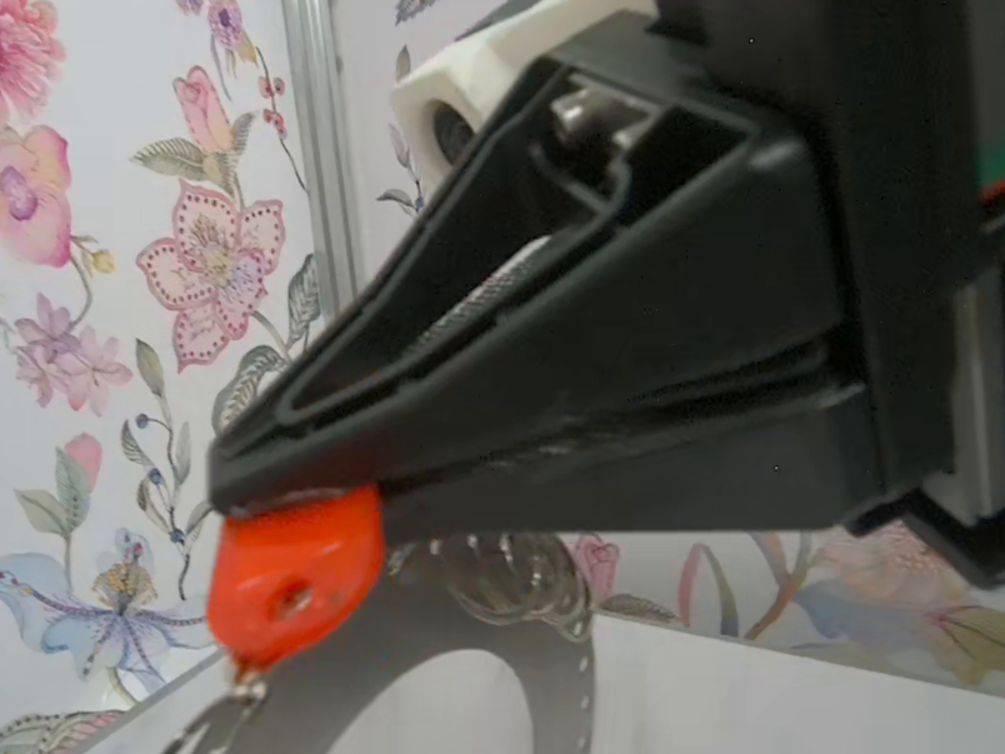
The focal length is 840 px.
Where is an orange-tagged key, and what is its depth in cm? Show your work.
Location: (295, 558)
Endpoints: (208, 602), (383, 563)
Apparent size = √((383 − 208)² + (602 − 563)²) = 179 px
Physical size ≈ 2.1 cm
Distance = focal length × physical size ÷ apparent size = 840 × 2.1 ÷ 179 = 9.9 cm
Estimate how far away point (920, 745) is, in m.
0.52
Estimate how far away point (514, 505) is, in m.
0.10
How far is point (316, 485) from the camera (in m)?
0.11
